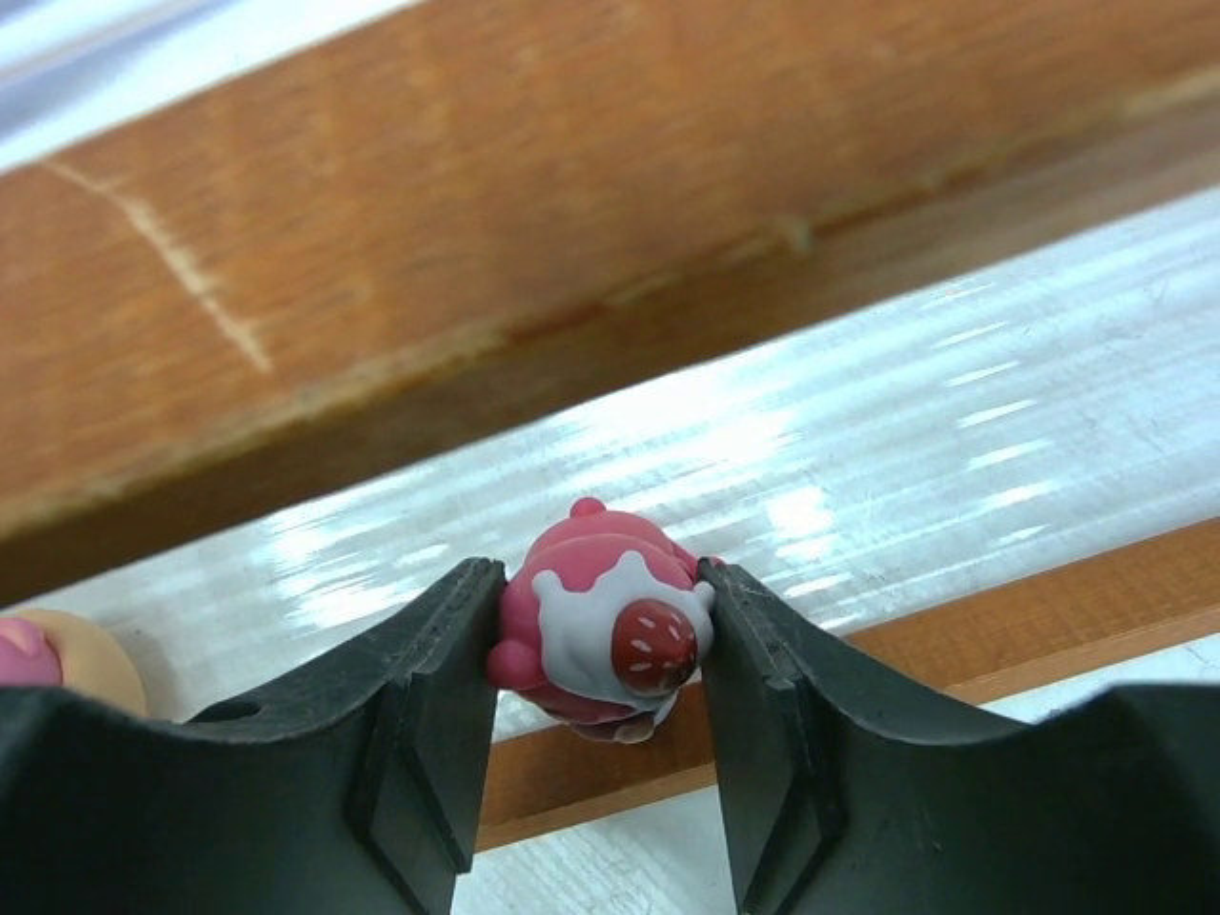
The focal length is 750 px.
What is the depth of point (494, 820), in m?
0.161
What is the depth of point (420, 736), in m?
0.091
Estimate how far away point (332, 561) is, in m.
0.192
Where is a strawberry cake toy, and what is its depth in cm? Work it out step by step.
Location: (607, 601)
Edge pixels: (548, 712), (661, 533)
Span in pixels = √((661 − 548)² + (712 − 533)²) = 212 px
Real span ≈ 3.6 cm
Distance from the camera = focal length × real span ÷ span in pixels = 750 × 3.6 ÷ 212 = 12.7 cm
